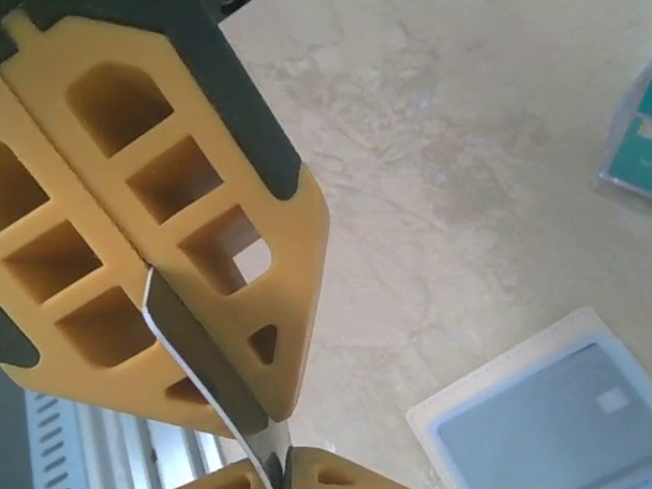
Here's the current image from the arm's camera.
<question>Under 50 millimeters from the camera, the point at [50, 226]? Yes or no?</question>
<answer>no</answer>
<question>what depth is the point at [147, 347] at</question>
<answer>88 millimeters</answer>
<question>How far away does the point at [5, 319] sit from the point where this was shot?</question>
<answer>75 millimeters</answer>
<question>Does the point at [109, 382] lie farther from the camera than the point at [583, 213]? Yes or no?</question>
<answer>no</answer>
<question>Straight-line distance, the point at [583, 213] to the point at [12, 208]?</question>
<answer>304 millimeters</answer>
